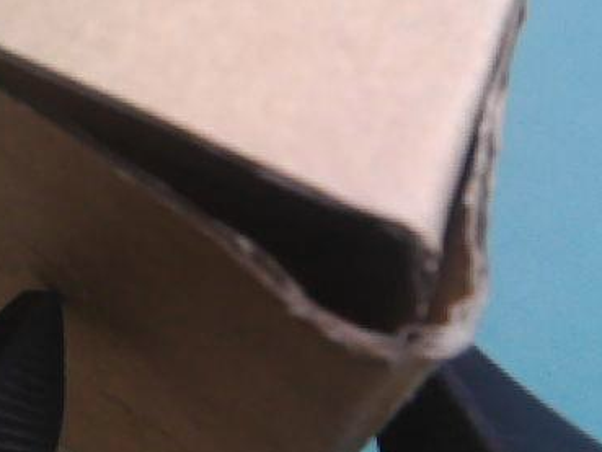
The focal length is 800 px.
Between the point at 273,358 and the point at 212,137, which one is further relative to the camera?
the point at 273,358

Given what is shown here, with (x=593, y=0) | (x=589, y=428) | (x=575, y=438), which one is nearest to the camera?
(x=575, y=438)

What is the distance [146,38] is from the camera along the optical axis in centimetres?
6.9

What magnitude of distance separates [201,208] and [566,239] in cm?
22.5

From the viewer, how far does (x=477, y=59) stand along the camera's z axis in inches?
2.81

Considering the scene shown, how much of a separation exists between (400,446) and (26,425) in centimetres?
4.9

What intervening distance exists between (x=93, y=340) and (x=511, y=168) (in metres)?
0.20

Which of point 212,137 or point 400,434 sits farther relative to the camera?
point 400,434

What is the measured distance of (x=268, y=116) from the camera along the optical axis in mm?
67

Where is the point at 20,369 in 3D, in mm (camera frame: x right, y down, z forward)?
(-34, 17, 97)

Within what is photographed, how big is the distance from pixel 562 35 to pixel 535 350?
121 millimetres

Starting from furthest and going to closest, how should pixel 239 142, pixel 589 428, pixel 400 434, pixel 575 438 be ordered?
1. pixel 589 428
2. pixel 400 434
3. pixel 575 438
4. pixel 239 142

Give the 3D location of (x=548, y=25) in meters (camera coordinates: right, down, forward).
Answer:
(0.093, -0.076, 0.312)

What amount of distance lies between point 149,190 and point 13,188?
27 millimetres

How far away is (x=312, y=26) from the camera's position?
0.235 ft

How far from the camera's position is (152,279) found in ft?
0.31

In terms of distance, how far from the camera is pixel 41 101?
0.07 metres

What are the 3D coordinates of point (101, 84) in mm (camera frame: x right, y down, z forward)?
(-17, -12, 66)

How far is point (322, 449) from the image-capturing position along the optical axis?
0.11 m

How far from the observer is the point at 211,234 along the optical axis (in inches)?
3.04

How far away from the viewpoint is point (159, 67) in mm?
68

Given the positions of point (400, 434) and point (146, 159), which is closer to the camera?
point (146, 159)
